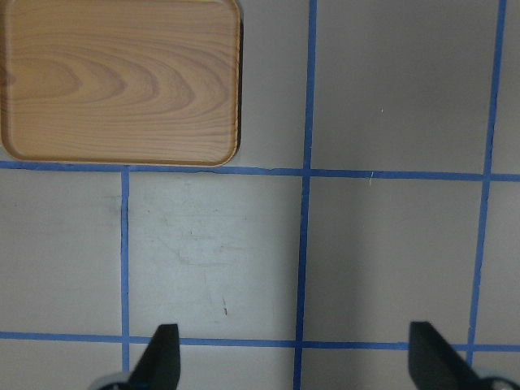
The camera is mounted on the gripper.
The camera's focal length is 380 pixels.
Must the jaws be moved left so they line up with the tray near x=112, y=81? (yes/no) Yes
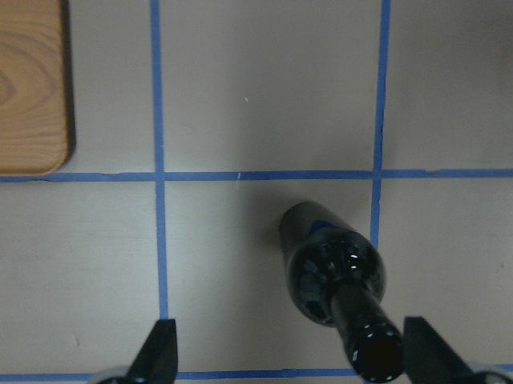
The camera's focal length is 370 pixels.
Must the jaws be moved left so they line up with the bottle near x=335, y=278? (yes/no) No
